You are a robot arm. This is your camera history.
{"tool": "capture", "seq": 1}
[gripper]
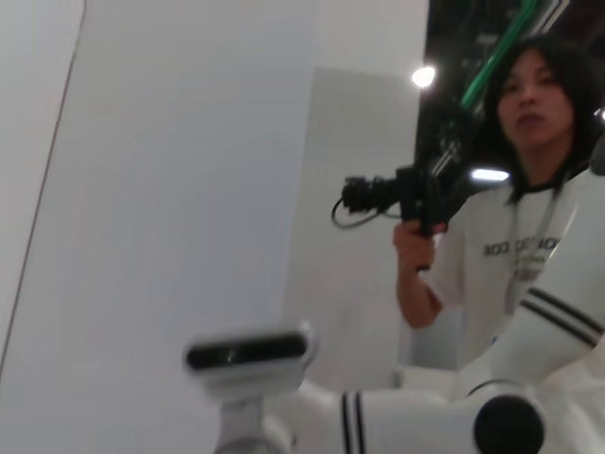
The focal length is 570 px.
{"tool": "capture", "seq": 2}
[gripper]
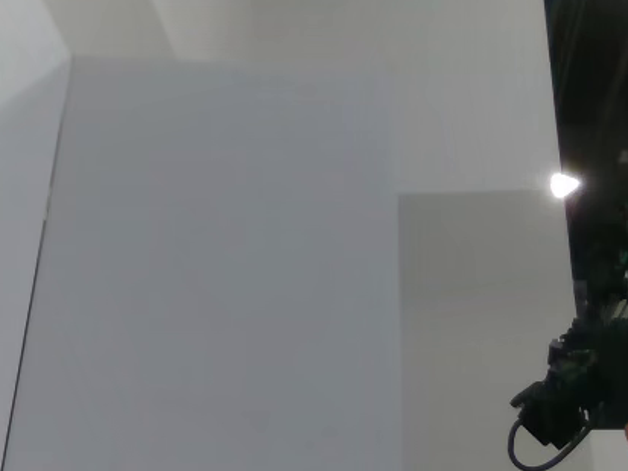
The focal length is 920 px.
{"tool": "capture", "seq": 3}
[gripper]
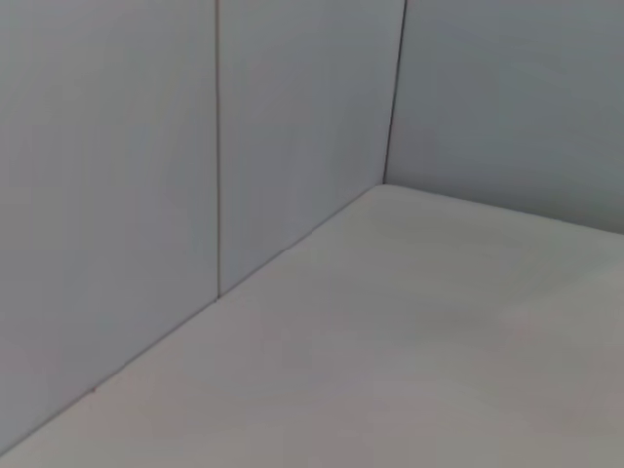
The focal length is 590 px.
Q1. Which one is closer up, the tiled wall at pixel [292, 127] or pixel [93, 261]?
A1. pixel [93, 261]

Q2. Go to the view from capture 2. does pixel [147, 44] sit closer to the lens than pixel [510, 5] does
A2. yes

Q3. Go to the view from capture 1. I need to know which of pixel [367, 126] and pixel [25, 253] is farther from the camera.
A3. pixel [367, 126]

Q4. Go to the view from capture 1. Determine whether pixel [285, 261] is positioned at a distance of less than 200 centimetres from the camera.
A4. yes

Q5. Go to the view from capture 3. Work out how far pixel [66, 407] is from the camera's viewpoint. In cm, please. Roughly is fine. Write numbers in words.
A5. thirty-eight centimetres

